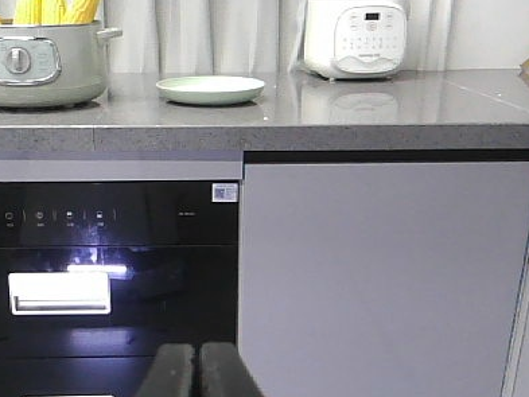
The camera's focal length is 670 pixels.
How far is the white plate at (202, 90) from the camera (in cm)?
116.3
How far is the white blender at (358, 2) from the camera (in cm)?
134.7
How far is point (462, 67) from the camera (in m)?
1.602
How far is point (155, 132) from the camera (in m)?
1.000
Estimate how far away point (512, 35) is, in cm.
157.9
